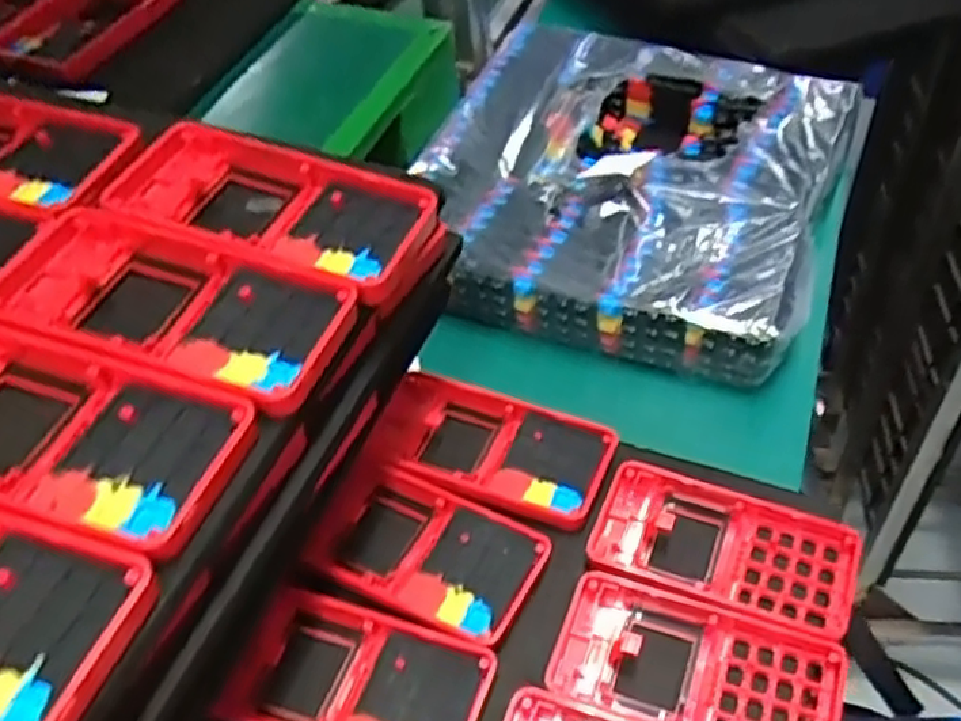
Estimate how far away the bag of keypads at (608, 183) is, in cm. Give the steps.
Edge pixels: (409, 168), (813, 260)
Actual span ≈ 28.7 cm
Span in pixels = √((813 − 409)² + (260 − 168)²) = 414 px
Focal length ≈ 900 px
Distance from the camera = focal length × actual span ÷ span in pixels = 900 × 28.7 ÷ 414 = 62.4 cm
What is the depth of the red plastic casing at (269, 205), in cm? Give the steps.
Edge pixels: (132, 162), (422, 271)
Actual span ≈ 12.8 cm
Span in pixels = √((422 − 132)² + (271 − 162)²) = 310 px
Distance from the camera = focal length × actual span ÷ span in pixels = 900 × 12.8 ÷ 310 = 37.2 cm
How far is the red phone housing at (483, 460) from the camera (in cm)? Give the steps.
Edge pixels: (384, 412), (601, 482)
Actual span ≈ 11.6 cm
Span in pixels = √((601 − 384)² + (482 − 412)²) = 228 px
Distance from the camera = focal length × actual span ÷ span in pixels = 900 × 11.6 ÷ 228 = 45.8 cm
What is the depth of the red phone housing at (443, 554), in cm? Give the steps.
Edge pixels: (327, 510), (526, 598)
Actual span ≈ 10.1 cm
Span in pixels = √((526 − 327)² + (598 − 510)²) = 218 px
Distance from the camera = focal length × actual span ÷ span in pixels = 900 × 10.1 ÷ 218 = 41.7 cm
